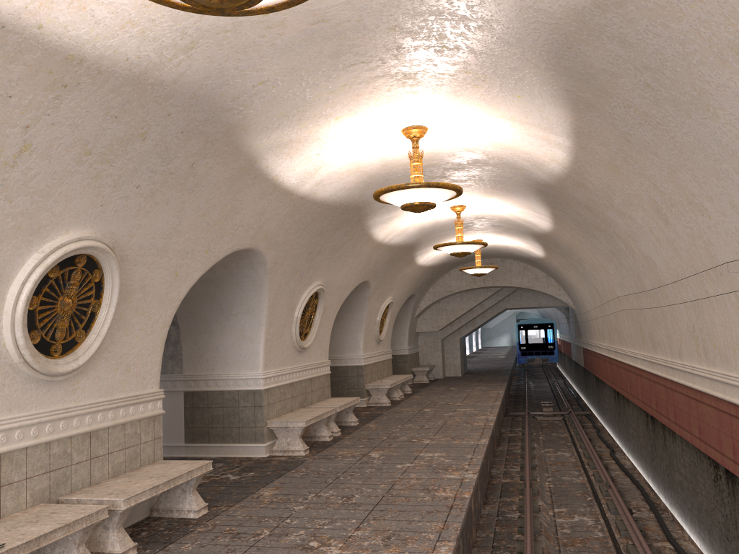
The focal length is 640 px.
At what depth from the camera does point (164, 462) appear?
21.5 feet

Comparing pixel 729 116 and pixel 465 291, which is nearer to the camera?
pixel 729 116

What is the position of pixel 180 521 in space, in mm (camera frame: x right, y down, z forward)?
(-1824, 2361, 6185)

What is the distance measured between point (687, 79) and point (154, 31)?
3307mm

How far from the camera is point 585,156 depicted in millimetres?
6504

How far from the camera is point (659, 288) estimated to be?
25.6 feet

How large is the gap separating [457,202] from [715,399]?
6071 millimetres

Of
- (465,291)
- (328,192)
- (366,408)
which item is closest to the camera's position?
(328,192)

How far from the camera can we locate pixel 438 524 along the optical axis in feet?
18.8

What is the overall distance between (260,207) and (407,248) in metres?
7.27

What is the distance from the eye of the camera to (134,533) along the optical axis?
5852 millimetres

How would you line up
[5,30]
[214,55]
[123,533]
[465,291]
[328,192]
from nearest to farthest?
[5,30]
[214,55]
[123,533]
[328,192]
[465,291]

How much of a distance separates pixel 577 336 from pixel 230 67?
2026cm

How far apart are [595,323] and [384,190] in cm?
1101

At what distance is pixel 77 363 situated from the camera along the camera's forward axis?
5.39m

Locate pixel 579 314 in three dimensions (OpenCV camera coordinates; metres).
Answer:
(6.52, 1.17, 19.83)

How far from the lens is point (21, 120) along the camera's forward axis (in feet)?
13.2

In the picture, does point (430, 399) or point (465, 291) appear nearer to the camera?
point (430, 399)

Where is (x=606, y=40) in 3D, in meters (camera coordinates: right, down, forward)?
(1.48, -1.48, 4.00)

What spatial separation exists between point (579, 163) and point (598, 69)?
8.15 ft

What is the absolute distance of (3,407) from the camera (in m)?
4.75

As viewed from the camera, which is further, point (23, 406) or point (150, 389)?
point (150, 389)

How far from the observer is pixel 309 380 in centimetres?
1139
